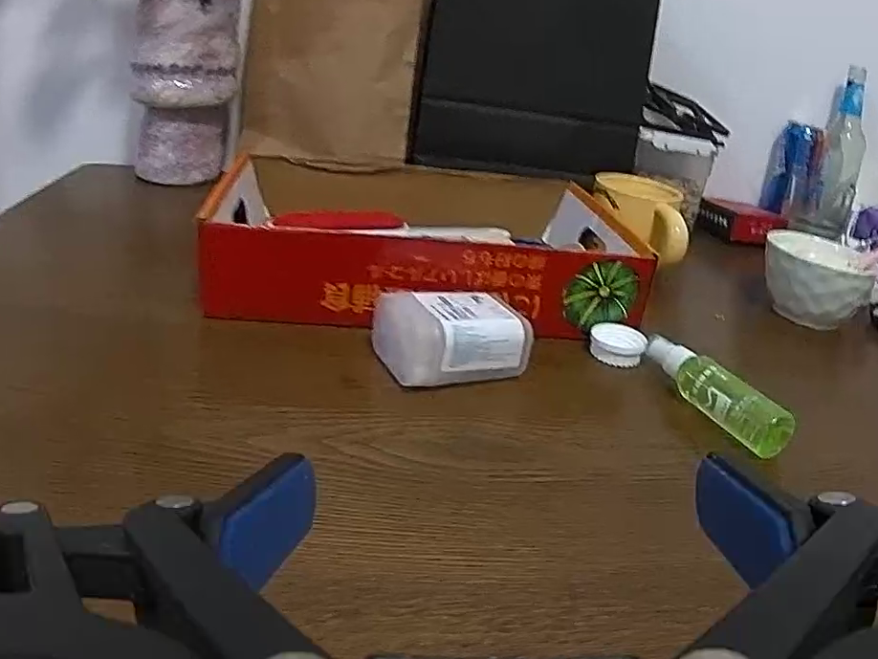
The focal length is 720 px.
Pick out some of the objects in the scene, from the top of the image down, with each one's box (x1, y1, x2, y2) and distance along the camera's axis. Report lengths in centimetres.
1. clear glass bottle: [796, 66, 867, 239], 91.8 cm
2. blue can: [761, 121, 823, 216], 91.3 cm
3. red cardboard box: [197, 155, 656, 339], 51.2 cm
4. yellow mug: [595, 172, 689, 265], 70.2 cm
5. red cardboard box: [697, 198, 787, 245], 87.5 cm
6. white round lid: [589, 323, 648, 368], 49.9 cm
7. clear glass bottle: [646, 336, 797, 458], 40.9 cm

